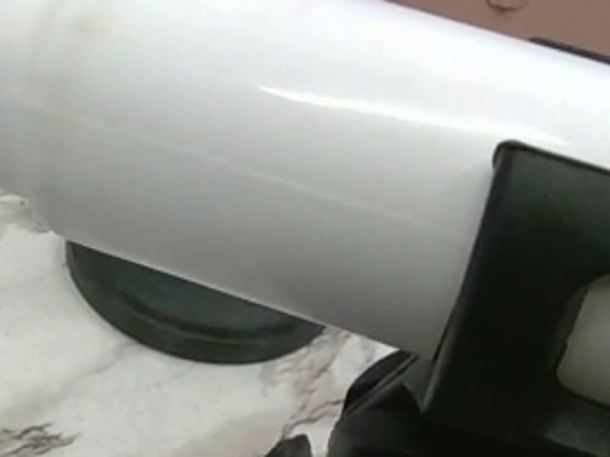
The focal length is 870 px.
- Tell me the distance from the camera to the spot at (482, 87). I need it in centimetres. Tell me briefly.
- Looks like 7.6 cm.
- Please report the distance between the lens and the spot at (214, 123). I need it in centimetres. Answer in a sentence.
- It's 7.7 cm away.
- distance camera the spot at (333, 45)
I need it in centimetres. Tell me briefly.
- Depth: 7.8 cm.
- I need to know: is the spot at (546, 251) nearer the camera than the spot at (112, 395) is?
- Yes.
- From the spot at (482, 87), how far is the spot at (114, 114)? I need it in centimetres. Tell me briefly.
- Roughly 3.2 cm.
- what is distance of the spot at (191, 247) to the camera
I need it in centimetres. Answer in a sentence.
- It's about 8.2 cm away.
